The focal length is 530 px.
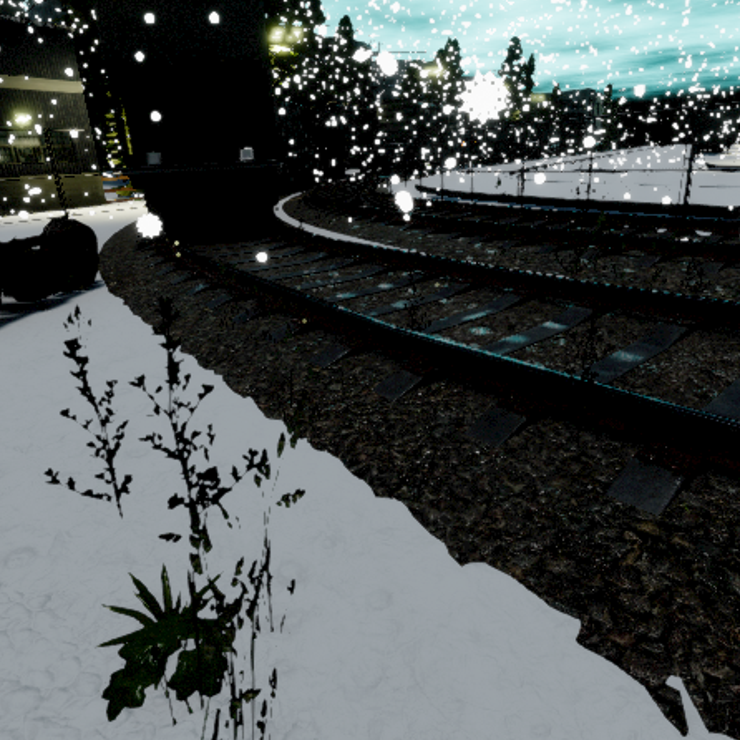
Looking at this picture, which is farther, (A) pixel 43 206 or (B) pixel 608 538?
(A) pixel 43 206

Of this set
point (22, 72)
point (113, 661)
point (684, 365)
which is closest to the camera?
point (113, 661)

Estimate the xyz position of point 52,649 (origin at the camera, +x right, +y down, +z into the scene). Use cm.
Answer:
(-107, 94, 184)

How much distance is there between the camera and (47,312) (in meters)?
6.34

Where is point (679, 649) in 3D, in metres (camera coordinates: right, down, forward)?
(0.98, 0.88, 1.73)

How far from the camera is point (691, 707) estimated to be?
158 centimetres

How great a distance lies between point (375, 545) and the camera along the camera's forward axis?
2.27m

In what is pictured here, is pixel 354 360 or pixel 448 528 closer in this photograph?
pixel 448 528

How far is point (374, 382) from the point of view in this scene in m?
3.60

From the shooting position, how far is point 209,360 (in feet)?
14.6

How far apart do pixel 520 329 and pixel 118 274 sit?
6.50 m

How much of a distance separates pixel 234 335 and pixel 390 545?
10.1 feet

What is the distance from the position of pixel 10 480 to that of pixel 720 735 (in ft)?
10.7

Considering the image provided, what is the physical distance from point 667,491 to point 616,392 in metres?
0.59

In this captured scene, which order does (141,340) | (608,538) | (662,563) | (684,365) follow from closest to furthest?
(662,563) < (608,538) < (684,365) < (141,340)

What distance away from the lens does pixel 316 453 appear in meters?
2.99

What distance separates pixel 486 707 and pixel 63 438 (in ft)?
9.44

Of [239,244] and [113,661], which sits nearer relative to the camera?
[113,661]

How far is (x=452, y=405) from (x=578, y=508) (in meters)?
1.03

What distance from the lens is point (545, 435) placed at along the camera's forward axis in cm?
280

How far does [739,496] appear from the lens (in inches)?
88.8

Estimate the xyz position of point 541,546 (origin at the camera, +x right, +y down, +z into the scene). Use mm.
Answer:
(690, 704, 2168)

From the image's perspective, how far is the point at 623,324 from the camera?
4.45 meters
